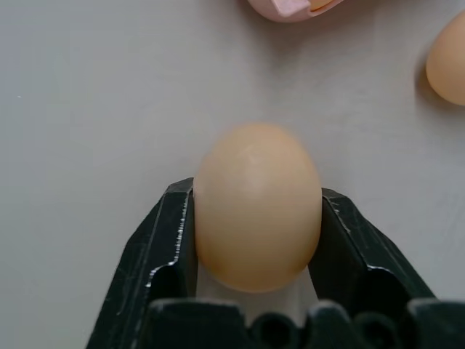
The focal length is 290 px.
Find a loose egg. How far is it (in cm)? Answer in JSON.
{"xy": [256, 197], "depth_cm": 7.0}
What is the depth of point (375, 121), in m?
0.115
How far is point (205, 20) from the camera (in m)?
0.120
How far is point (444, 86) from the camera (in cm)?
11.1
